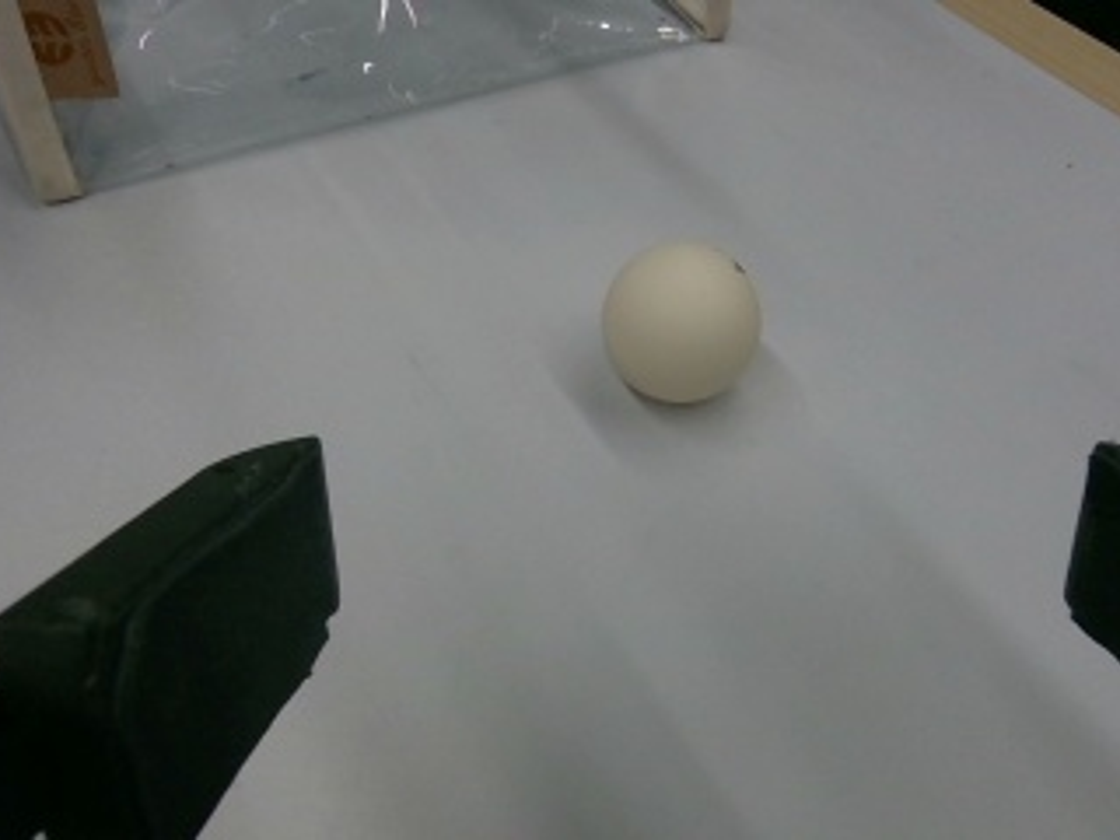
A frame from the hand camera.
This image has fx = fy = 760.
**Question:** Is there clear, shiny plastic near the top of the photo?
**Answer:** Yes, there is.

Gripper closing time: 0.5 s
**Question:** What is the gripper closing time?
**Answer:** 0.5 s

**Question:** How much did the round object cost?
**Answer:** Can't tell from the photo.

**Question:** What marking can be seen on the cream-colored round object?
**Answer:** A small dark spot.

**Question:** How far should the jaws open to grab the ball at x=680, y=323? Report lengths in cm. Leave out the unit.
**Answer:** 3.8

